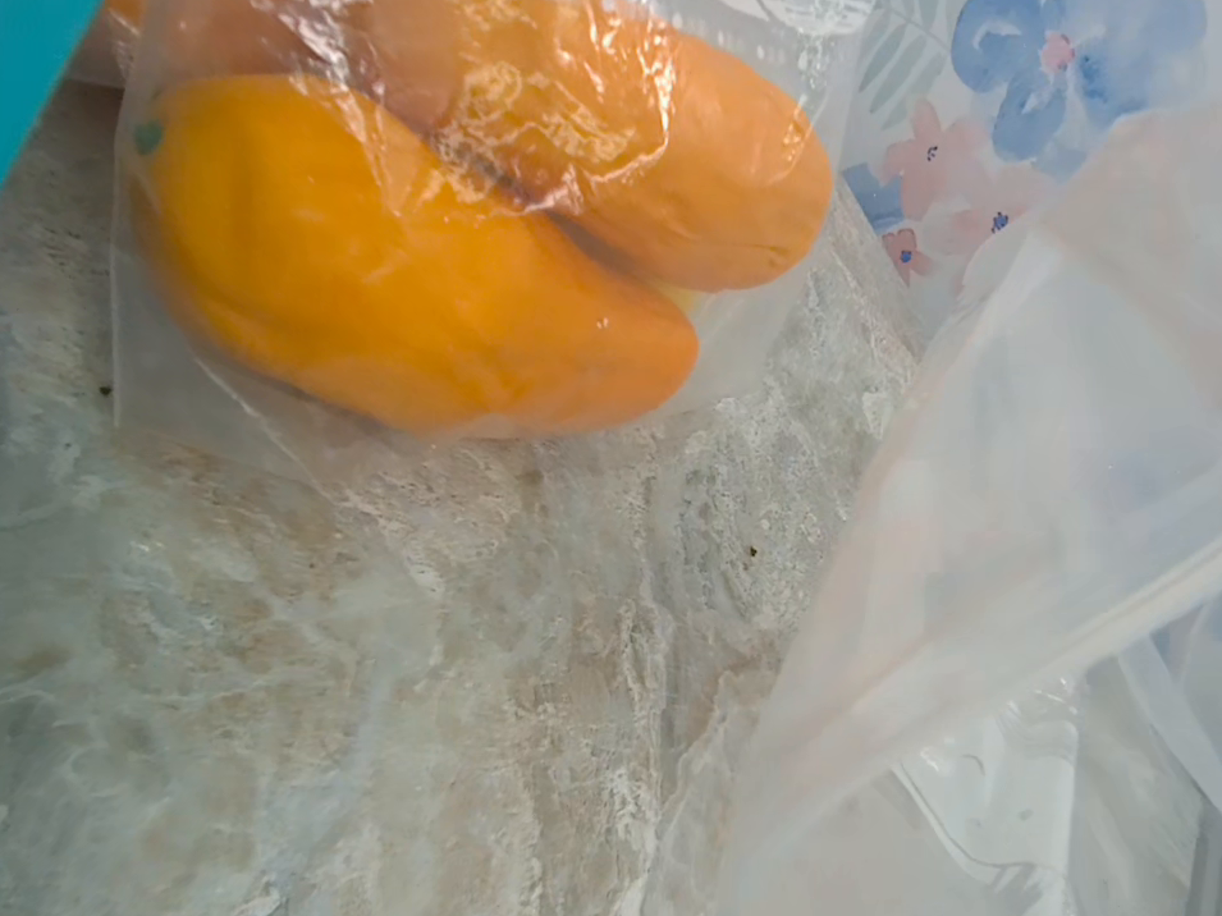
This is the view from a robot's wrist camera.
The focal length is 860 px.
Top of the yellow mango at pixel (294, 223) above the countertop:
85 millimetres
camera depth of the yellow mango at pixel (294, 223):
178 millimetres
